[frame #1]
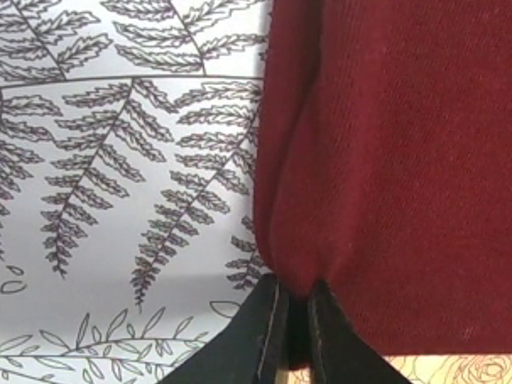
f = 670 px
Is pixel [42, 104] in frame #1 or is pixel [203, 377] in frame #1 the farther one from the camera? pixel [42, 104] in frame #1
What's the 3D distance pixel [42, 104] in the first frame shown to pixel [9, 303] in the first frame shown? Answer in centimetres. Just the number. 5
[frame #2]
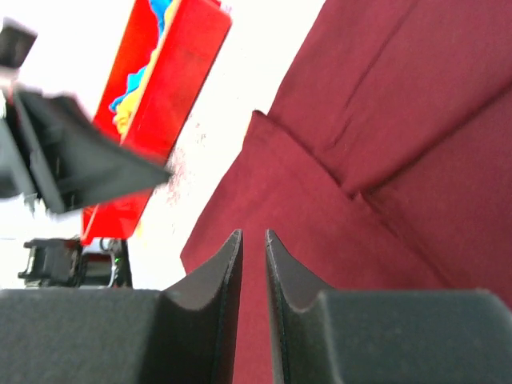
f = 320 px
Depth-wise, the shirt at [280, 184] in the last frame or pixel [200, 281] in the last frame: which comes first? pixel [200, 281] in the last frame
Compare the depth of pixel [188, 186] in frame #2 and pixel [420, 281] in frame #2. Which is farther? pixel [188, 186] in frame #2
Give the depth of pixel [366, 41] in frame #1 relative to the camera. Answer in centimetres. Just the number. 12
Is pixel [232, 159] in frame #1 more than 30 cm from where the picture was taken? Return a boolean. false
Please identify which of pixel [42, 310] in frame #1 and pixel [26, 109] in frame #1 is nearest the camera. pixel [26, 109] in frame #1
